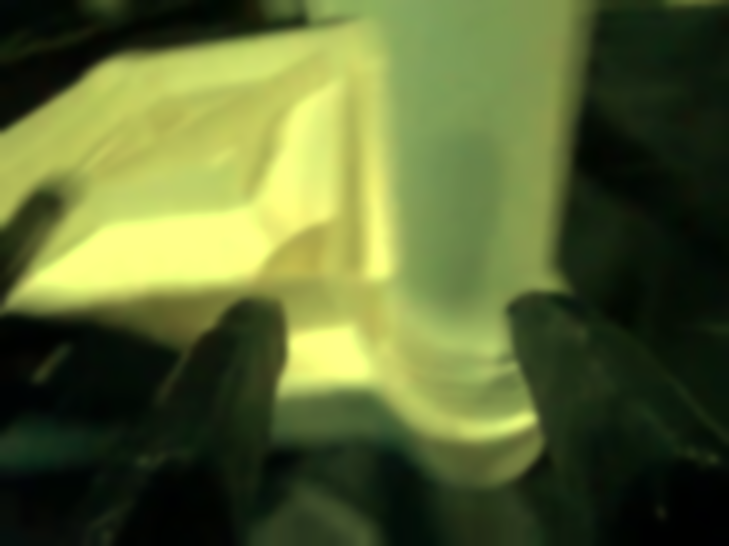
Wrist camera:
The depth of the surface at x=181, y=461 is 5.5 cm.
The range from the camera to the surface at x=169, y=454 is 5.6 cm.
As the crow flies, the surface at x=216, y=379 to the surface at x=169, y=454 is 1.4 cm.
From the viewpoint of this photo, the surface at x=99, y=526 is 5.0 cm away.
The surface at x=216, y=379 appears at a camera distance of 6.8 cm.
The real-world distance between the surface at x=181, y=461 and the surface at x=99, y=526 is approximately 1.0 cm.
